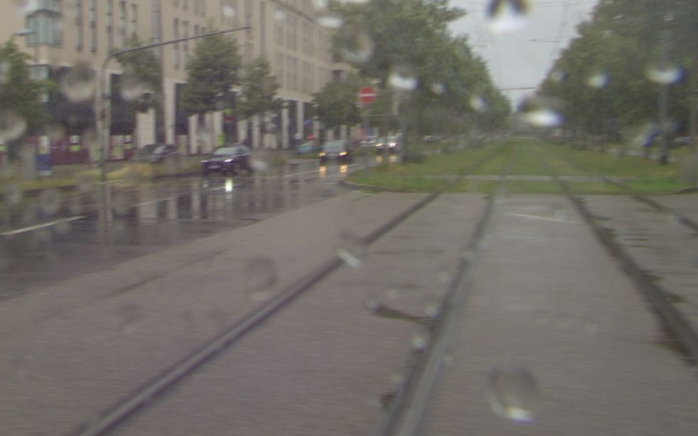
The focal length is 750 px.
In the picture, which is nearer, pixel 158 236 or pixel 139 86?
pixel 158 236

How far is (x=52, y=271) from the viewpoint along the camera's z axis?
332 inches

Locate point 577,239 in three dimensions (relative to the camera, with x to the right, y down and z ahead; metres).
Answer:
(3.12, 0.26, 11.39)

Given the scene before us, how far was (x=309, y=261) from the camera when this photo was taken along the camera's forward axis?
9155 mm

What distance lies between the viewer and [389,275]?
27.4 feet

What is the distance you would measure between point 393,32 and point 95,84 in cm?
3196

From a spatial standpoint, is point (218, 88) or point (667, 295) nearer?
point (667, 295)

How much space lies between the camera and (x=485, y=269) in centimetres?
890

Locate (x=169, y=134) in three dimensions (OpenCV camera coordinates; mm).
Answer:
(-16577, -7338, 67349)

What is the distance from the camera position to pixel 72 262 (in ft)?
29.8

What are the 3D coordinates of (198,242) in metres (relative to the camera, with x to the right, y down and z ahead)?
(-2.22, 0.35, 10.84)

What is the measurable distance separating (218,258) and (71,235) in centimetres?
394

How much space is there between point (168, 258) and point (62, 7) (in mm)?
46748

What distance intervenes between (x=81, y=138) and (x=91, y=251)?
46.2 metres

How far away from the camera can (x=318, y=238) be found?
36.7 feet

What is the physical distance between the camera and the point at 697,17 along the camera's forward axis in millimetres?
28879

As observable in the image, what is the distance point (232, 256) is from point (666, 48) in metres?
30.6

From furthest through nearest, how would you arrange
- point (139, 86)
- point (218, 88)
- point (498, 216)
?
point (218, 88), point (139, 86), point (498, 216)

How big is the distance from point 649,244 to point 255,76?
1725 inches

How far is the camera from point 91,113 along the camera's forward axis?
54098 mm

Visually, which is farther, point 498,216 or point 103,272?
point 498,216

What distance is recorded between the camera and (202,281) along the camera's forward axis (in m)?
7.86

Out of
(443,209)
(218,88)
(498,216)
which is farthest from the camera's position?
(218,88)
